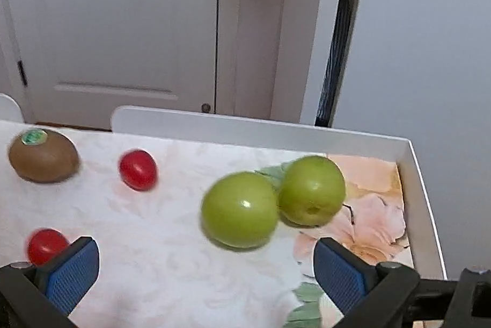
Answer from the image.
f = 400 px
What's the depth to the kiwi?
a) 308 millimetres b) 173 millimetres c) 549 millimetres d) 97 millimetres

a

will need to grip the small red fruit near column 139, row 173, how wide is it
a) 119 millimetres b) 47 millimetres c) 75 millimetres d) 29 millimetres

d

Depth reading at the small red fruit near column 139, row 173?
a) 170 millimetres b) 311 millimetres

b

